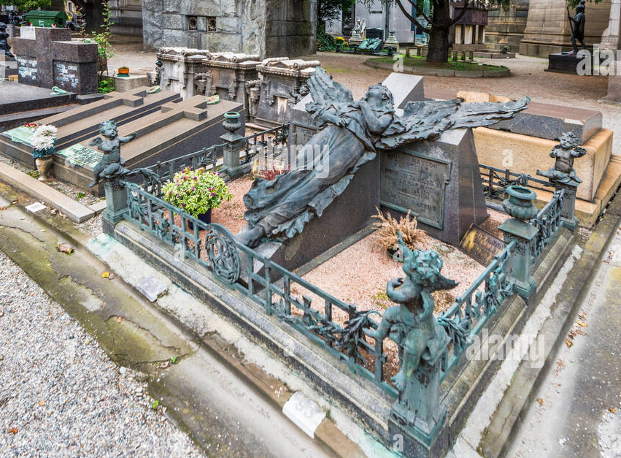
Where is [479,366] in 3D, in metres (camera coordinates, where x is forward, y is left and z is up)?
(3.99, -1.28, -1.04)

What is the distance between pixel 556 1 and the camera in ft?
90.7

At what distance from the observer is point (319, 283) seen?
17.0 feet

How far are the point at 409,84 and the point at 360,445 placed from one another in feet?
15.2

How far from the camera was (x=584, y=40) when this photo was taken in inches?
1020

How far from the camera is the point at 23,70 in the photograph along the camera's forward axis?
12693 mm

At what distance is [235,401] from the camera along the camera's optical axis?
150 inches

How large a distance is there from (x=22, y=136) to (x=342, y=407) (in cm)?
789

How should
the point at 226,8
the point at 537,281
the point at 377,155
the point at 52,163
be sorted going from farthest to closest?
the point at 226,8 > the point at 52,163 > the point at 377,155 > the point at 537,281

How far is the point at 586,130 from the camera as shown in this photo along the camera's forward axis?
7303 millimetres

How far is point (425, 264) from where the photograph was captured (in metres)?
2.97

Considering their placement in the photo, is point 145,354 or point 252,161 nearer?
point 145,354

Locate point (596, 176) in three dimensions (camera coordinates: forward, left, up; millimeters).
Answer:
(7207, -3996, 751)

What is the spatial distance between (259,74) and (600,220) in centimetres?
719

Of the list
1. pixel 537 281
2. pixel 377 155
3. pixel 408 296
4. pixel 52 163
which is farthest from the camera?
pixel 52 163

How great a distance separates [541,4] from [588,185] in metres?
26.9

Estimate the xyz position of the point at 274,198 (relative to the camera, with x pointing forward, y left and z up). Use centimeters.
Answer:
(515, 38, 32)

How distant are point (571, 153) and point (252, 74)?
7.25 meters

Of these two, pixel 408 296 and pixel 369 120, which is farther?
pixel 369 120

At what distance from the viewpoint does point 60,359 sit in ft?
13.6

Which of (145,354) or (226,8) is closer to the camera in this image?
(145,354)

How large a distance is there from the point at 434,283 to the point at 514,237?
7.30 feet

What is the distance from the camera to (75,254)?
5859 millimetres
